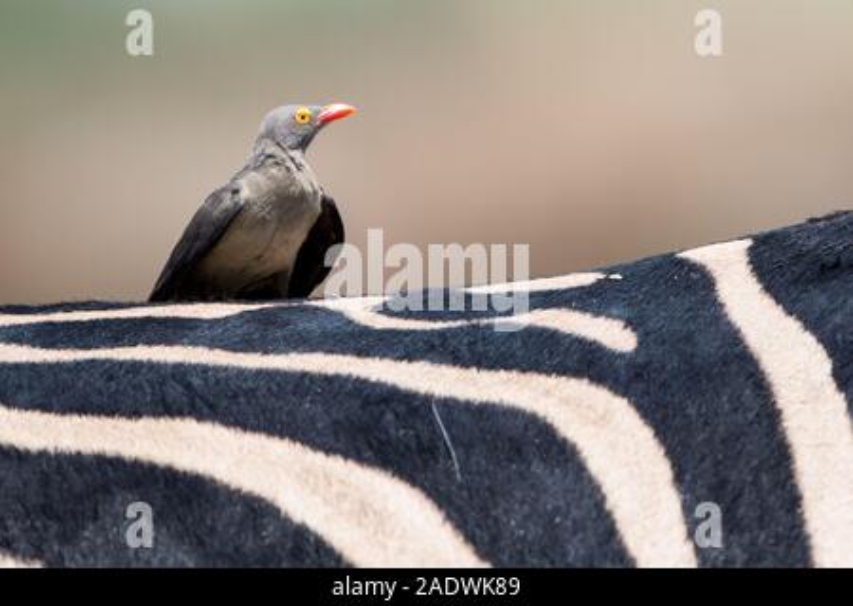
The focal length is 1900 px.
The depth of the bird at pixel (262, 222) is 827 mm.
To fit around the bird at pixel (262, 222), the fingers should spread 62 mm.
